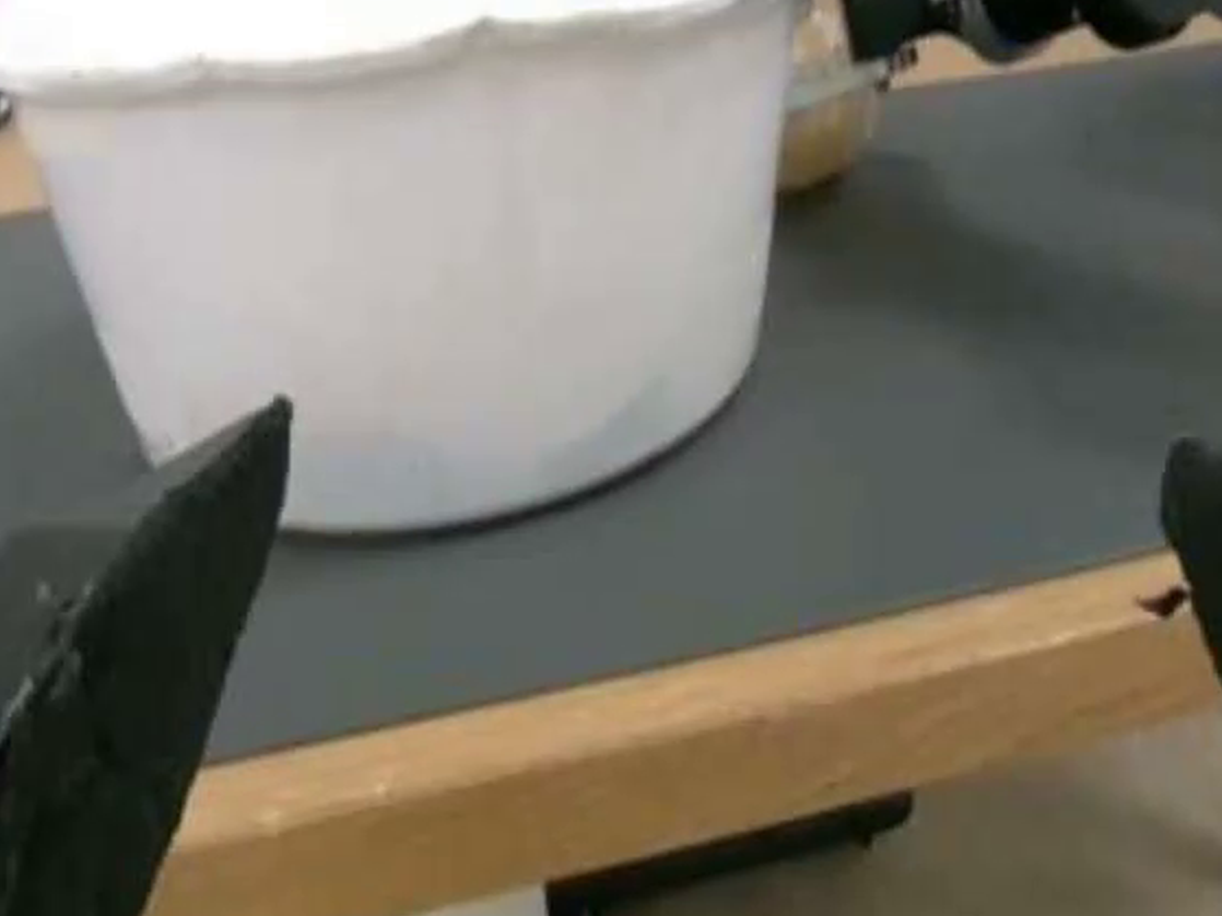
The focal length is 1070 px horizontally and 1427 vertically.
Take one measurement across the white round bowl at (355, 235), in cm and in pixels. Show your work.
Physical size ~ 17.5 cm
Edges: (73, 267), (771, 189)
Size in pixels = sqrt((771 - 73)**2 + (267 - 189)**2) = 702 px
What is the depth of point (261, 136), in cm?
21.7
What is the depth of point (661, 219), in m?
0.259
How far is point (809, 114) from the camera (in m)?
0.438
